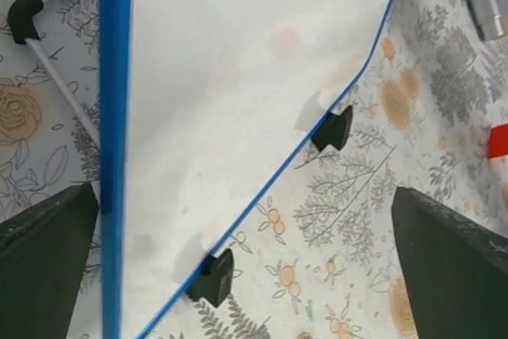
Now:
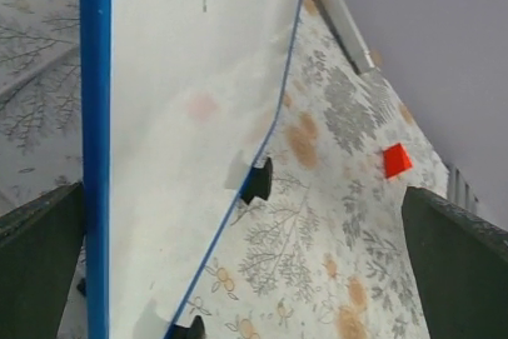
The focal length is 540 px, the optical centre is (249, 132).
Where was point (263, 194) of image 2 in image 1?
[337, 143]
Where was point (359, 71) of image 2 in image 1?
[484, 37]
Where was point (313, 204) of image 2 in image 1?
[394, 167]
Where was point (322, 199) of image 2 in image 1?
[405, 164]
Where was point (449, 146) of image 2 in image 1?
out of view
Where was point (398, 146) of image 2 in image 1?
out of view
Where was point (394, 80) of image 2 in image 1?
out of view
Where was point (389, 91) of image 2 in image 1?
out of view
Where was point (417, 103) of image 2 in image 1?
out of view
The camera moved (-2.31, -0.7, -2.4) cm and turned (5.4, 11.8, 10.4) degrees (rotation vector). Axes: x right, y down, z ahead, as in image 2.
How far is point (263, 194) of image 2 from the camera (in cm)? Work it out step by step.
Match in image 1: (337, 143)
Lens distortion: small
With the camera's turn undone = (337, 143) rotated by (-5.4, -11.8, -10.4) degrees = (231, 188)
Disparity in x = 231 - 263 = -32 px
Pixels from centre = 231 - 249 = -18 px
Depth = (focal length * move right - pixels from centre * move ahead) / disparity = (540 * (-2.31) - (-18) * (-2.4)) / (-32) = (-1247.4 - 43.2) / (-32) = -1290.6 / (-32) = 40.3 cm
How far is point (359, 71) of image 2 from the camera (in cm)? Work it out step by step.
Match in image 1: (484, 37)
Lens distortion: small
With the camera's turn undone = (484, 37) rotated by (-5.4, -11.8, -10.4) degrees = (345, 65)
Disparity in x = 345 - 359 = -14 px
Pixels from centre = 345 - 249 = 96 px
Depth = (focal length * move right - pixels from centre * move ahead) / disparity = (540 * (-2.31) - 96 * (-2.4)) / (-14) = (-1247.4 - (-230.4)) / (-14) = -1017 / (-14) = 72.6 cm
